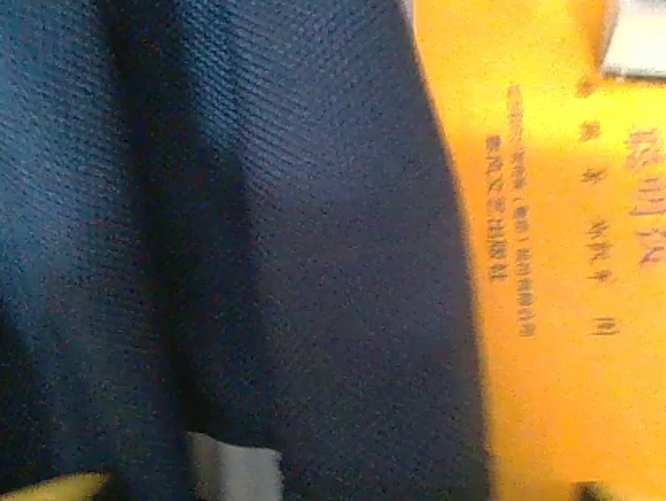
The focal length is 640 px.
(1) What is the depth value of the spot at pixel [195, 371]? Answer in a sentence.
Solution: The spot at pixel [195, 371] sits about 100mm away.
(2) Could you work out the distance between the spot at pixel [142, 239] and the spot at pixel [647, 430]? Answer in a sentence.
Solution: It's about 82mm.
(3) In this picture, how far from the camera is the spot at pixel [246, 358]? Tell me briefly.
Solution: Looks like 97mm.
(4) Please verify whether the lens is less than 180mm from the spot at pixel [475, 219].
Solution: Yes.
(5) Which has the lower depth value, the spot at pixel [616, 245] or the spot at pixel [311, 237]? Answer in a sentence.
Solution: The spot at pixel [311, 237] is closer to the camera.
